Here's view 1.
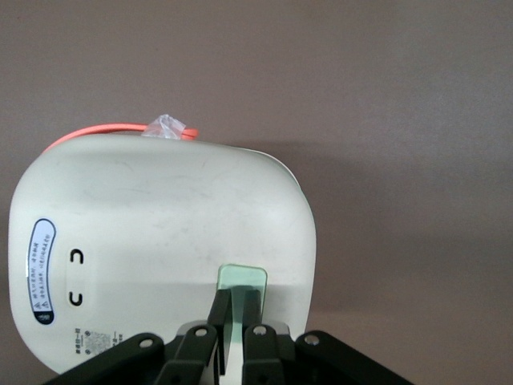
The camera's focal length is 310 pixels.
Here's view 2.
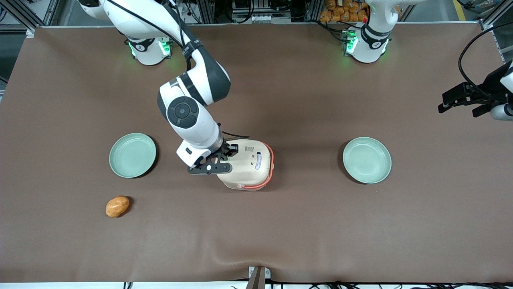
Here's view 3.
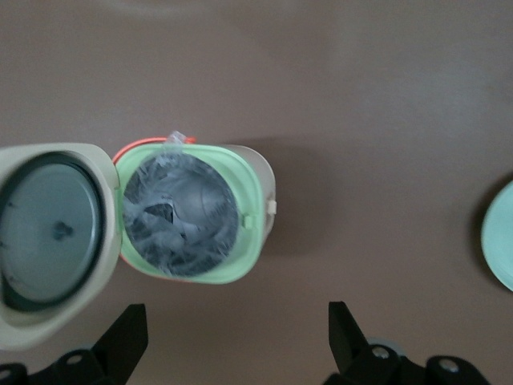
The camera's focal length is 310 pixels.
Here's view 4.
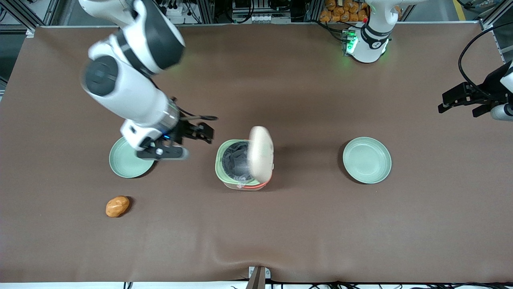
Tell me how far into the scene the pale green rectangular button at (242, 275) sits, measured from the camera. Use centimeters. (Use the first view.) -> Roughly 15.9cm.
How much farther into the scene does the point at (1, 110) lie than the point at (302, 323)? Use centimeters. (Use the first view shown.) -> That's about 18.5cm.
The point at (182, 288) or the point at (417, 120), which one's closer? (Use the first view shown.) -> Looks like the point at (182, 288).
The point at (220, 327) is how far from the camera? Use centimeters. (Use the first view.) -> The camera is 12.2cm from the point at (220, 327).
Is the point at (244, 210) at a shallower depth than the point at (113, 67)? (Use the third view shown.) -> yes
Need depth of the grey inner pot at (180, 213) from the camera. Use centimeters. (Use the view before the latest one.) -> About 31.3cm from the camera.
